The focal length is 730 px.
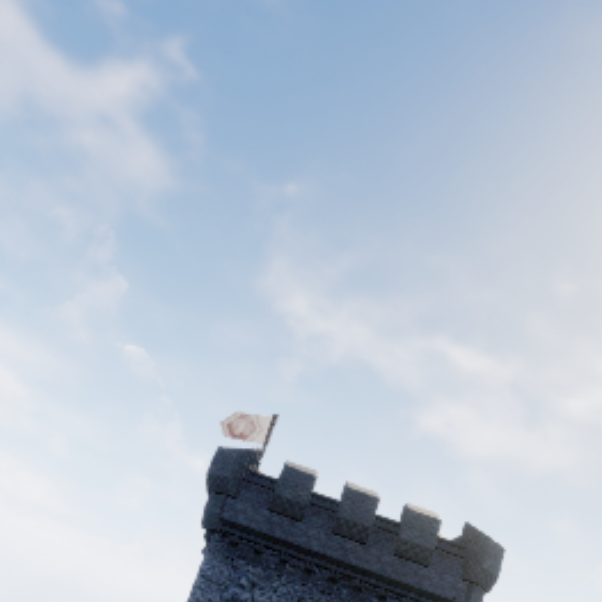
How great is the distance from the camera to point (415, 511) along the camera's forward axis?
27.4m

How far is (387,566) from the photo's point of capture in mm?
26816

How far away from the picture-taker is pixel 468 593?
26533 mm

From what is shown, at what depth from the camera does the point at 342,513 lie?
88.9ft

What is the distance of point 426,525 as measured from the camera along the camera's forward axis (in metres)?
27.2
